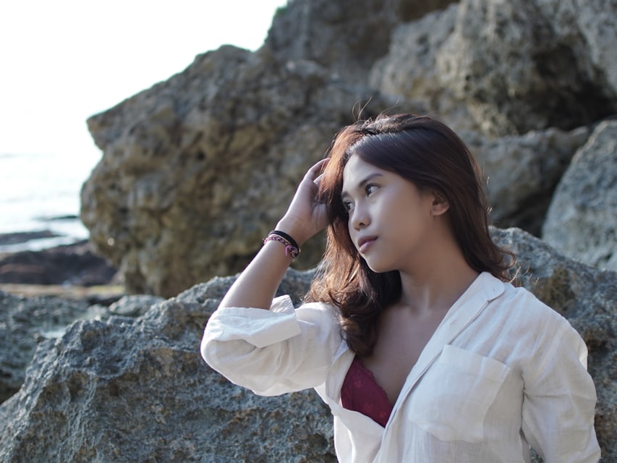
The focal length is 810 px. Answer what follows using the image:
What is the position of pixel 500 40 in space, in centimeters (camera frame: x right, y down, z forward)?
(168, -167, 710)

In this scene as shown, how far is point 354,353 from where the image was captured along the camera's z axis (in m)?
1.97

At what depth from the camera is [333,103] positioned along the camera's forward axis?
601 cm

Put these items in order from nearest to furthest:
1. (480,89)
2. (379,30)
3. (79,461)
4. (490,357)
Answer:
(490,357) < (79,461) < (480,89) < (379,30)

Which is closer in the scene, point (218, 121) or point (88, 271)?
point (218, 121)

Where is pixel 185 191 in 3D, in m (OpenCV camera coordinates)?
(-0.88, -0.29, 5.87)

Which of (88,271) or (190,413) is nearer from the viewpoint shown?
(190,413)

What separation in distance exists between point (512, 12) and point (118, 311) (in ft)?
15.7

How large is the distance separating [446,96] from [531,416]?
9512 mm

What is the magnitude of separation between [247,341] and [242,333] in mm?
24

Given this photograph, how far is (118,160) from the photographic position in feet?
19.2

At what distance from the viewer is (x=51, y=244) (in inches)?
688

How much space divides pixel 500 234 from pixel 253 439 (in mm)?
1000

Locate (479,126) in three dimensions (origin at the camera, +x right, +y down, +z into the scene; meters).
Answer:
(2.03, -1.25, 9.68)

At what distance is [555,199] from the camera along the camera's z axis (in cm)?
458

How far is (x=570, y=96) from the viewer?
693 centimetres

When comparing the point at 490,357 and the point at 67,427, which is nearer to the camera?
the point at 490,357

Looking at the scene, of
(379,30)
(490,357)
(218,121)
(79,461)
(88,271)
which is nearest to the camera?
(490,357)

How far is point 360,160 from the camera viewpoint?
190 centimetres

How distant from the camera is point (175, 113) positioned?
5.77 metres

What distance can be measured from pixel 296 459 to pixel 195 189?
390cm

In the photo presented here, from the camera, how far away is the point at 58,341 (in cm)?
240

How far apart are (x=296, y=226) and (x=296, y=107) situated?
4004 millimetres
